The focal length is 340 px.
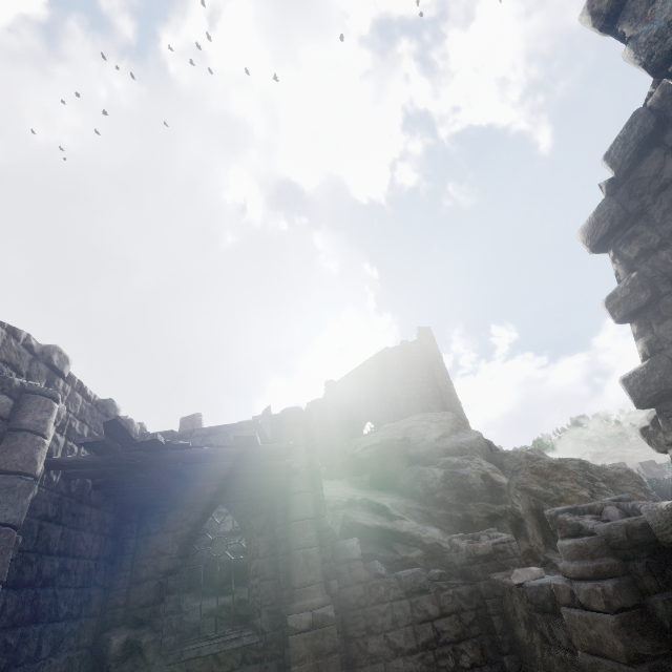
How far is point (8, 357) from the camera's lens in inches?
212

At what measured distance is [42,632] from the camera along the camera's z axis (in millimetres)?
5586

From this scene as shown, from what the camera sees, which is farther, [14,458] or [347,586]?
[347,586]

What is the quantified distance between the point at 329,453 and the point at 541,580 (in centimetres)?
1715

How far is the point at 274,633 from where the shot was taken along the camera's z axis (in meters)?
7.52

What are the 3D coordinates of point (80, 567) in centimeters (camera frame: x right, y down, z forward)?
(-507, 459, 666)

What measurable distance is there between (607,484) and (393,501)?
617 inches

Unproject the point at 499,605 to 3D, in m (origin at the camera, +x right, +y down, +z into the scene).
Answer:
(3.83, 6.31, 7.88)

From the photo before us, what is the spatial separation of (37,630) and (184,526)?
10.6ft

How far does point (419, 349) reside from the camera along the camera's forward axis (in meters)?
29.6

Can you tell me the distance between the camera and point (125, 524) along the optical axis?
27.2ft

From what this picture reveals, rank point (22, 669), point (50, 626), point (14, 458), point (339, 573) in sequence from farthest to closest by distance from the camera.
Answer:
point (339, 573), point (50, 626), point (22, 669), point (14, 458)

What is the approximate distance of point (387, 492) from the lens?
15023mm

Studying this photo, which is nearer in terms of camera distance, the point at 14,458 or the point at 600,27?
the point at 600,27

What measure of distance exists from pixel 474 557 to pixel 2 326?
10.8m

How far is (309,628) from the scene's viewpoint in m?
7.05

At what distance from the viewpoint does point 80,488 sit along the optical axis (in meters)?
6.89

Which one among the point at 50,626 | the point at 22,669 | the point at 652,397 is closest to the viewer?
the point at 652,397

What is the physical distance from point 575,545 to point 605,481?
20.9 m

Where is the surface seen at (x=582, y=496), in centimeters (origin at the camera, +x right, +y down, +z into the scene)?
(1080, 703, 1474)

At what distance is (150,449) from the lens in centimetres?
580

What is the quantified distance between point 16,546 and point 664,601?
8.50 m

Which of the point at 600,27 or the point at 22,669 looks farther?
the point at 22,669
